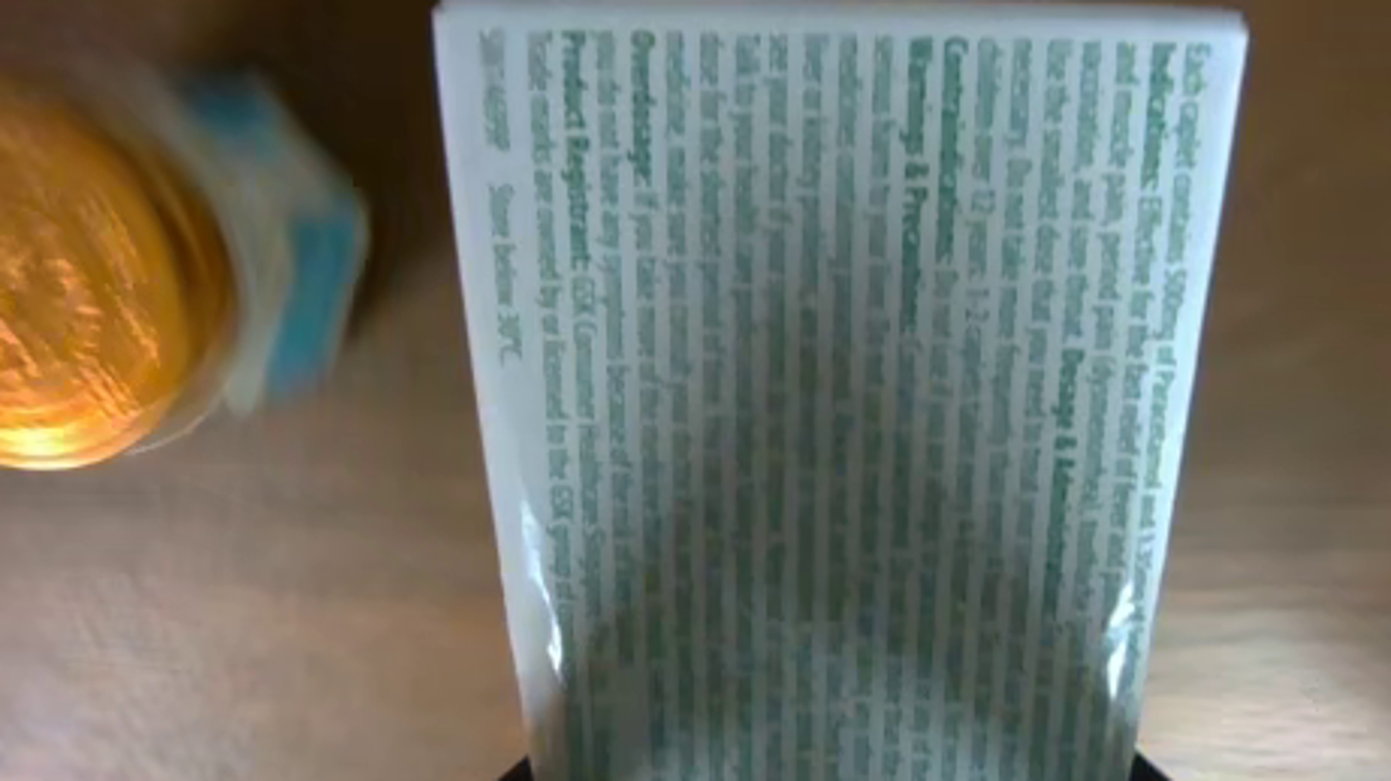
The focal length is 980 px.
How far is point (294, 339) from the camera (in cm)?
14.7
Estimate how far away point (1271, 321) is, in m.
0.173
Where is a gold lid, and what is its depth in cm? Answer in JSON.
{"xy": [46, 257], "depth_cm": 10.9}
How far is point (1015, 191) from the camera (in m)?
0.062
